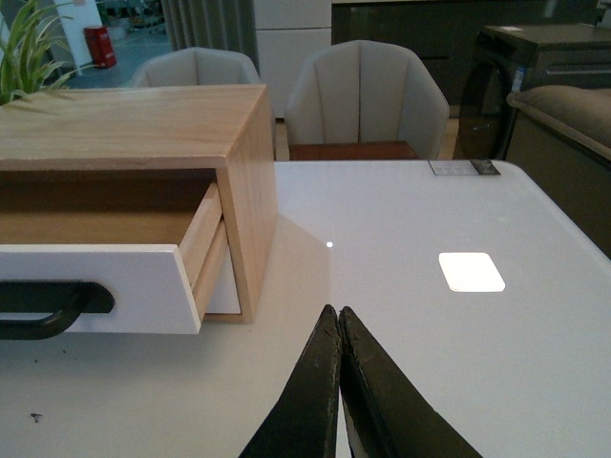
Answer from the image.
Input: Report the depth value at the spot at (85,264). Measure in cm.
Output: about 24.5 cm
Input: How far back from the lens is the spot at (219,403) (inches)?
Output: about 14.8 in
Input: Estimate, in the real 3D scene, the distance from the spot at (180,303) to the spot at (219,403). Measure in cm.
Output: about 16.5 cm
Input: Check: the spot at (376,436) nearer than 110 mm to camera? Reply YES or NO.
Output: YES
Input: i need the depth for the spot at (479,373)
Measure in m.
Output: about 0.404 m
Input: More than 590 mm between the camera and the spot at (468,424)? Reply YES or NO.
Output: NO
